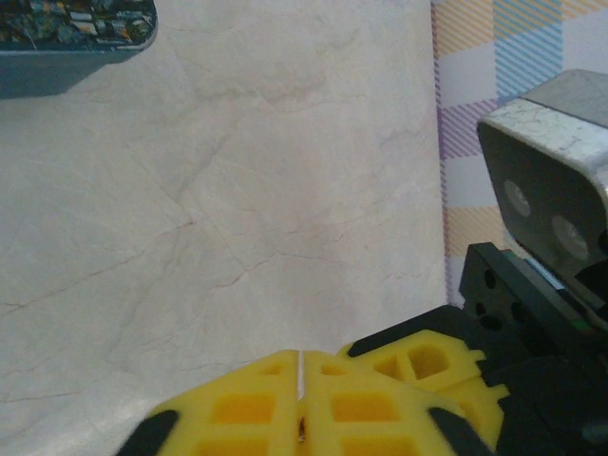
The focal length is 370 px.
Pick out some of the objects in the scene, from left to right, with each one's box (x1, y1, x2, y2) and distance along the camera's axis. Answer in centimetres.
blue plastic container: [0, 0, 158, 99]; 10.7 cm
checkered tablecloth: [431, 0, 608, 304]; 60.0 cm

